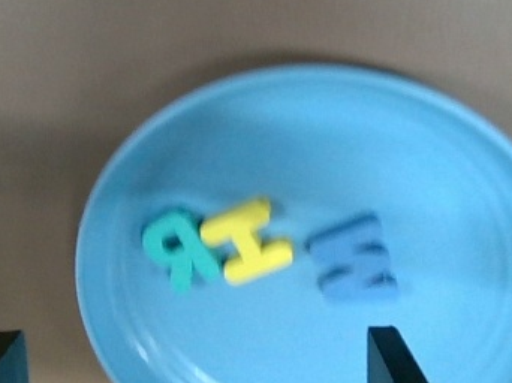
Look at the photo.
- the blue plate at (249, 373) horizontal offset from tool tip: Right by 1.7 cm.
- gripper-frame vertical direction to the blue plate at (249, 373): Down.
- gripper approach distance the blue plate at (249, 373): 9.5 cm.
